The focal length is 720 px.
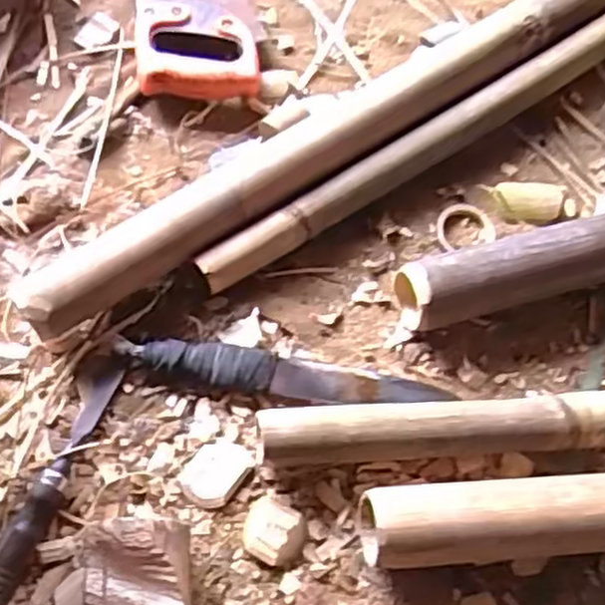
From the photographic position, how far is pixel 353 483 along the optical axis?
0.541 metres

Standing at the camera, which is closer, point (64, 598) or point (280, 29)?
point (64, 598)

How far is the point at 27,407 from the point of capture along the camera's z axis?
21.41 inches

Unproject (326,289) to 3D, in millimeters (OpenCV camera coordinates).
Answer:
(20, -10, 623)

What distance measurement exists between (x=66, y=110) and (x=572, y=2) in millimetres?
495

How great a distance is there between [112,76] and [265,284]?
269 mm

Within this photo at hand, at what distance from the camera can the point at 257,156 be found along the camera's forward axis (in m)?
0.618

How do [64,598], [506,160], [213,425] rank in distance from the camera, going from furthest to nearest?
[506,160] → [213,425] → [64,598]

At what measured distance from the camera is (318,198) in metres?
0.620

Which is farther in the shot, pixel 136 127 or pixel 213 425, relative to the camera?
pixel 136 127

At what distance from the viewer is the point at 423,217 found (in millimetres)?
659

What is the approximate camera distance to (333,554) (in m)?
0.516

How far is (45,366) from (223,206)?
19.4 centimetres

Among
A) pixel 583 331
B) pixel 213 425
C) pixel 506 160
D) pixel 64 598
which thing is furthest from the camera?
pixel 506 160

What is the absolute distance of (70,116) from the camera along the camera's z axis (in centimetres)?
67.1

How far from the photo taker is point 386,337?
60.5 cm

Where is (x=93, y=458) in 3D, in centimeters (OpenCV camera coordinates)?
(-16.0, 12.0, 52.9)

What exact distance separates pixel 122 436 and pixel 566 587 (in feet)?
1.150

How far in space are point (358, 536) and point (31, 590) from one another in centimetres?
24.0

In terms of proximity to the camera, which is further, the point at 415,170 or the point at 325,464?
the point at 415,170

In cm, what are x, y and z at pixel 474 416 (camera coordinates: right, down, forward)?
(12.7, 8.5, 53.3)

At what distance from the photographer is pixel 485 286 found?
57.9cm

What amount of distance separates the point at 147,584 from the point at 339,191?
0.356 meters
